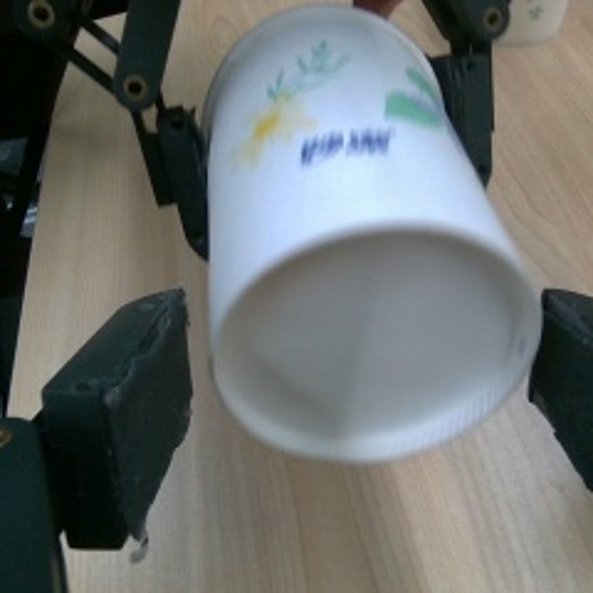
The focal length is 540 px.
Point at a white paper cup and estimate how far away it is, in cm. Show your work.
Position in the image: (374, 307)
Edge pixels: (210, 298), (474, 174)
Size in pixels = √((474 − 210)² + (298 − 174)²) = 292 px
Actual size ≈ 4.3 cm
Depth = focal length × actual size / size in pixels = 540 × 4.3 / 292 = 8.0 cm
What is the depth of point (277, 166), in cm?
7.9
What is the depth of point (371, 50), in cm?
11.4
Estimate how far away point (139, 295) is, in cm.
25.9
